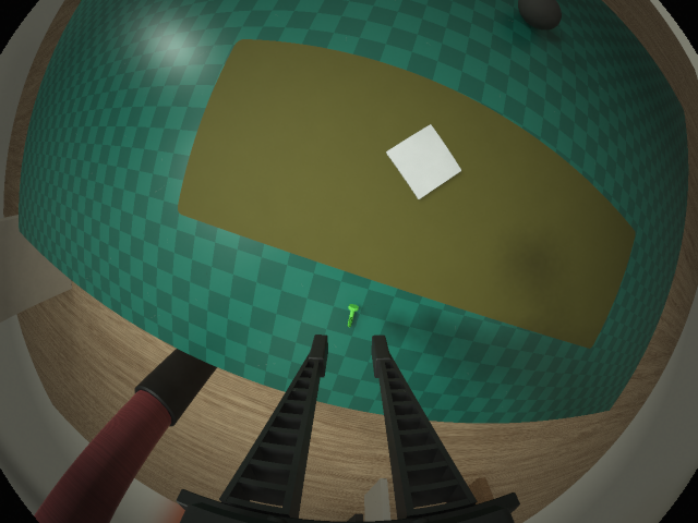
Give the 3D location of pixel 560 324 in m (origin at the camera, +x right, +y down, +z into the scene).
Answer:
(0.277, 0.082, 0.242)

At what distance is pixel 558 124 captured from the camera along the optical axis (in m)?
0.19

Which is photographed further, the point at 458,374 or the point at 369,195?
the point at 458,374

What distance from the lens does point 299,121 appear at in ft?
0.66

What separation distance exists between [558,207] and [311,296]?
0.948 ft

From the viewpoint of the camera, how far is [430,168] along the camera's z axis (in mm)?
206

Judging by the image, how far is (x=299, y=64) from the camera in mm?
186

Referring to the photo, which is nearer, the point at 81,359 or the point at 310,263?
the point at 310,263

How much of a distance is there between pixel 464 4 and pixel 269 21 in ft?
0.72

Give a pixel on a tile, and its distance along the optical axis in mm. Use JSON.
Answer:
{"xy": [423, 161], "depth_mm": 205}

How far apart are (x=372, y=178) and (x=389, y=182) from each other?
1.6 centimetres

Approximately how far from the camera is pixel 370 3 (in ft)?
0.54

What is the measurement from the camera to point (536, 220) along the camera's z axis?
215 millimetres

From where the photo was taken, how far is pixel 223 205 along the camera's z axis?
22.0 centimetres

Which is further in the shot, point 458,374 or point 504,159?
point 458,374

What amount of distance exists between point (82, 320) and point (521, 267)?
91.38 inches

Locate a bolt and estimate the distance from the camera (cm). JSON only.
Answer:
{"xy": [352, 309], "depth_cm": 23.1}

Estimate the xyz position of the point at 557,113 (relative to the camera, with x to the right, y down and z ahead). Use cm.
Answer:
(24.1, -17.1, 18.4)

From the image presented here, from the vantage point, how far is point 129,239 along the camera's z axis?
0.23 metres
